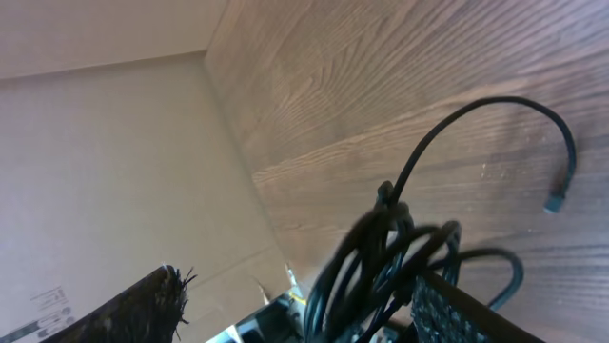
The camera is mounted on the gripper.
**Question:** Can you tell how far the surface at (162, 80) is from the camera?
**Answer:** About 0.884 m.

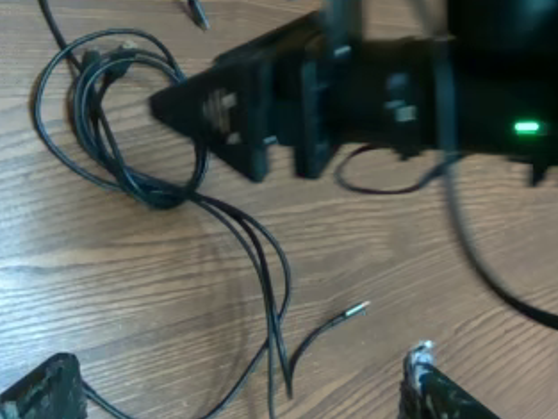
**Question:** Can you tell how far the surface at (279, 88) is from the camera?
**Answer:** About 0.290 m.

